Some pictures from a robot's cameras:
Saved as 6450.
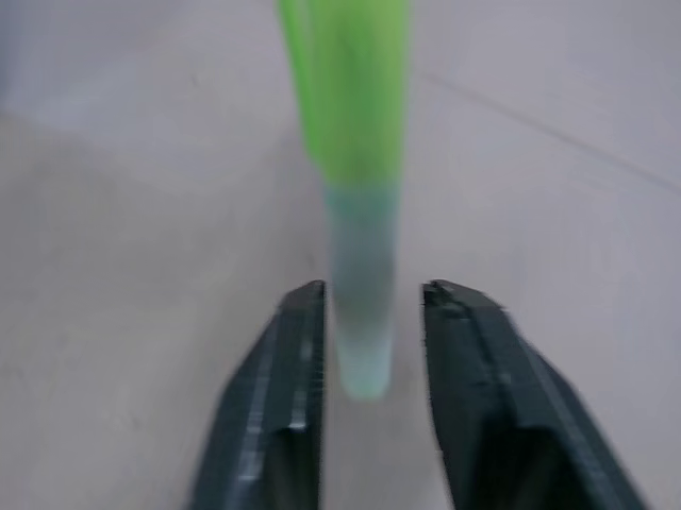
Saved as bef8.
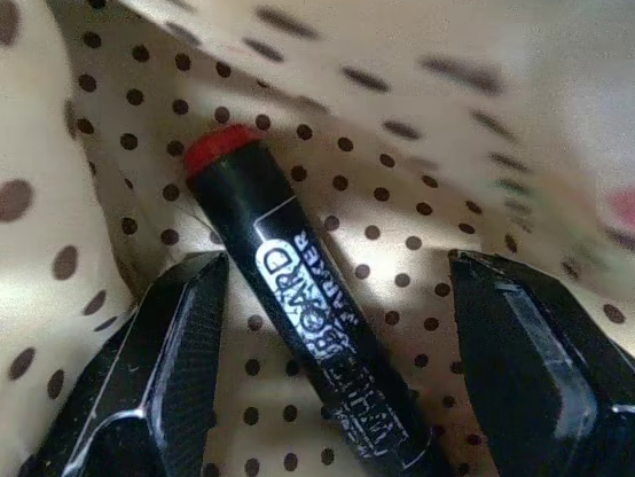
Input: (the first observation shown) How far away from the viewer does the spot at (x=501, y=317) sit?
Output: ~2.9 inches
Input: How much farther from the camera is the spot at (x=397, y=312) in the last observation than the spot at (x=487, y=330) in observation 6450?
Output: 1.6 inches
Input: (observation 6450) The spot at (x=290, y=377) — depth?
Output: ~2.6 inches
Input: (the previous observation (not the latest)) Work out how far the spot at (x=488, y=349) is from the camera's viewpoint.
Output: ~2.6 inches
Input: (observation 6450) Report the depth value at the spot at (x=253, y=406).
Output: ~2.4 inches
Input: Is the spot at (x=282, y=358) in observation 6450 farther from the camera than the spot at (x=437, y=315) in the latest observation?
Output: Nope
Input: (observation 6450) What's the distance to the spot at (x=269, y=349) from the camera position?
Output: ~2.7 inches
